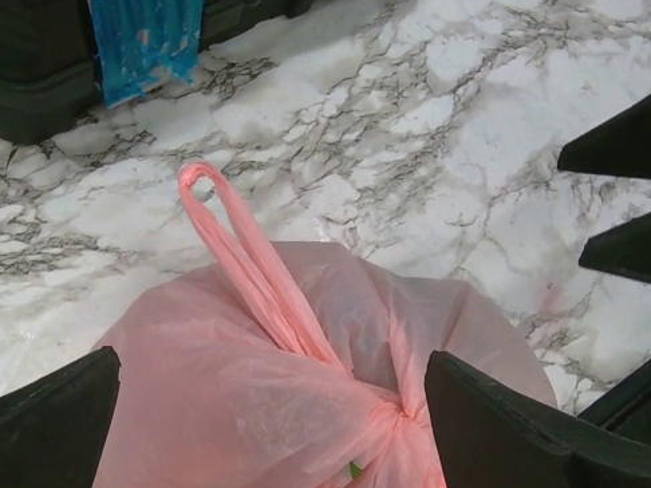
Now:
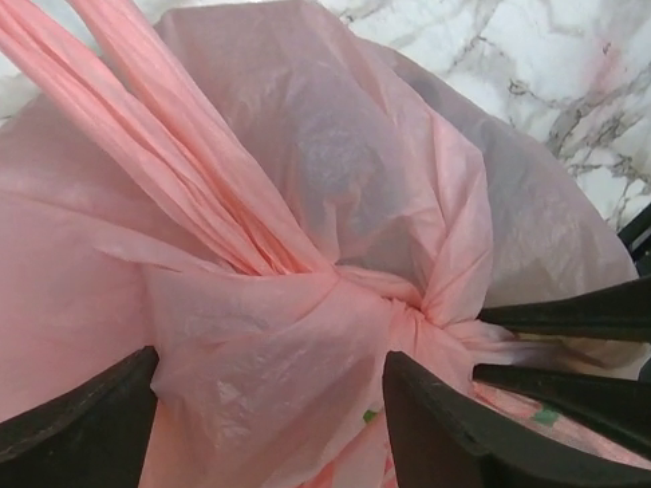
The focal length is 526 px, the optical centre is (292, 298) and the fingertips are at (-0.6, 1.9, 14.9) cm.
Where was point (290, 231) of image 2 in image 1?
[319, 337]
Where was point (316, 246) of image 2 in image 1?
[335, 351]
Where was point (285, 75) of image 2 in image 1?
[327, 267]
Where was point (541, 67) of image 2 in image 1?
[504, 291]
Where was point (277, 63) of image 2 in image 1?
[323, 263]
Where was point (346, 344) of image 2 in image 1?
[346, 403]
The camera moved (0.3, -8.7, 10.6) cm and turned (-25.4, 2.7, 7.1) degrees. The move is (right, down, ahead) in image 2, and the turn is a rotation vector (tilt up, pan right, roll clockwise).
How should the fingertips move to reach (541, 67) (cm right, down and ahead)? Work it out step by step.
In image 1: (504, 291)
Lens distortion: small
Corrected for the turn = (504, 291) rotated by (25.4, -2.7, -7.1) degrees = (481, 13)
Disparity in x = 481 - 541 = -60 px
Pixels from centre = 481 - 292 = 189 px
Depth = (focal length · move right - pixels from centre · move ahead) / disparity = (526 · 0.3 - 189 · 10.6) / (-60) = (157.8 - 2003.4) / (-60) = -1845.6 / (-60) = 30.8 cm
Right of the camera ≈ 14.7 cm
Down from the camera ≈ -13.6 cm
From the fingertips = (right, down, depth) - fingertips = (14.7, -13.6, 30.8) - (-0.6, 1.9, 14.9) = (15.3, -15.5, 15.9) cm
Between the fingers? no
